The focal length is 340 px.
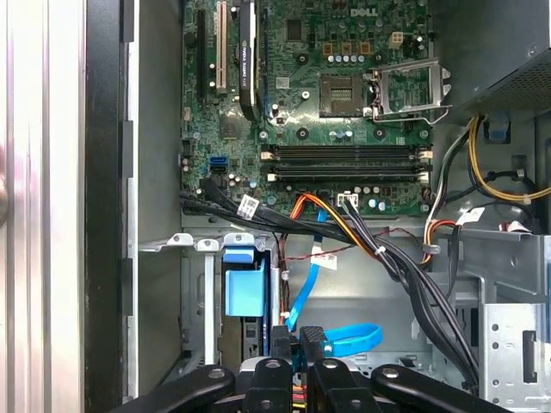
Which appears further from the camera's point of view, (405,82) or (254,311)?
(405,82)

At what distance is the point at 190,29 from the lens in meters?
0.341

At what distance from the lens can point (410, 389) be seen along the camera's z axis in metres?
0.103

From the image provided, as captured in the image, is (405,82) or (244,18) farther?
(405,82)

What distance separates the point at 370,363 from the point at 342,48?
0.313 metres

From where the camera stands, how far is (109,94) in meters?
0.183

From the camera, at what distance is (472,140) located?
12.14 inches

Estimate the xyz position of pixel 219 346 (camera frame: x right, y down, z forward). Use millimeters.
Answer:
(-31, 80, 200)

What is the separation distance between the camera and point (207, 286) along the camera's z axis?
199 millimetres

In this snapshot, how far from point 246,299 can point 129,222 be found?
7.8 cm

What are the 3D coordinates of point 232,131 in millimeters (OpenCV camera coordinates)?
(-41, -78, 338)

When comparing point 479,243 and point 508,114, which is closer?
point 479,243

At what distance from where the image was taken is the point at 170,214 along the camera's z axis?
309 millimetres

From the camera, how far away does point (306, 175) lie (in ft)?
1.059

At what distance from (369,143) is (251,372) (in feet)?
0.884

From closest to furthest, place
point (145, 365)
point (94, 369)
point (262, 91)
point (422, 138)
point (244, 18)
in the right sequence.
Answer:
point (94, 369) → point (145, 365) → point (244, 18) → point (262, 91) → point (422, 138)

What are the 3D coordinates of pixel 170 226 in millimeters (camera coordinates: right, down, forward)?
(-92, 15, 308)

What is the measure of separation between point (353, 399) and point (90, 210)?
159 millimetres

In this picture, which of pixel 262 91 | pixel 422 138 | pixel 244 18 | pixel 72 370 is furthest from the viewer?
pixel 72 370

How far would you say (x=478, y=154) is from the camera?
1.114 ft

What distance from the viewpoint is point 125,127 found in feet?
0.614

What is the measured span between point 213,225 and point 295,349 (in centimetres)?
21.3

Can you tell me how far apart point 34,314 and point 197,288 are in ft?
0.596
